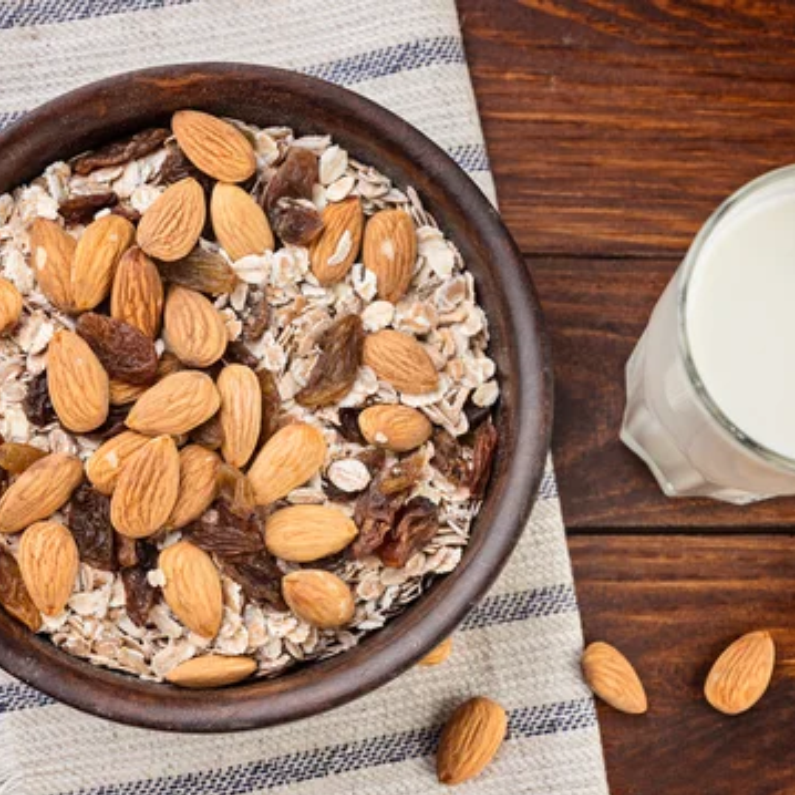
[INFO] the whole almond at (76, 384) grip opening: 0.014 m.
[INFO] length (the raisin at (120, 151)): 0.024 m.
[INFO] length of the whole almond at (76, 384): 0.023 m.
[INFO] length (the almond at (240, 413)): 0.023 m.
[INFO] dist the whole almond at (76, 384) to the bowl of muesli at (204, 397): 0.029 m.
